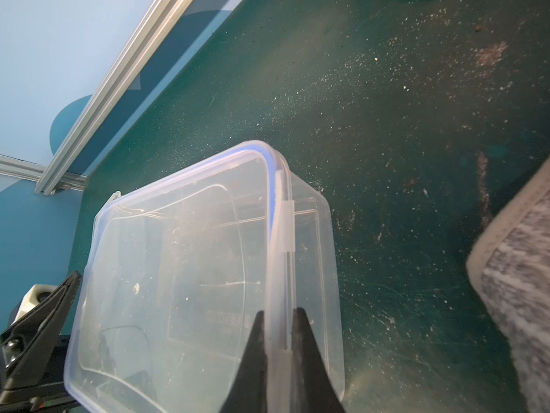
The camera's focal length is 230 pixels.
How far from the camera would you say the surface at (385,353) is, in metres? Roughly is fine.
0.14 metres.
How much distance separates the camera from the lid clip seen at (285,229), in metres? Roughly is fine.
0.10 metres.
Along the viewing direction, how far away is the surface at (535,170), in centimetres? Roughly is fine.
12 centimetres.
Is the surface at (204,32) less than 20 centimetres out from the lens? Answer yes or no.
No.
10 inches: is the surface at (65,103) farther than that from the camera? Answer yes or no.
Yes.
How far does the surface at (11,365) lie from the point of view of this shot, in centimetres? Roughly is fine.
19 centimetres.
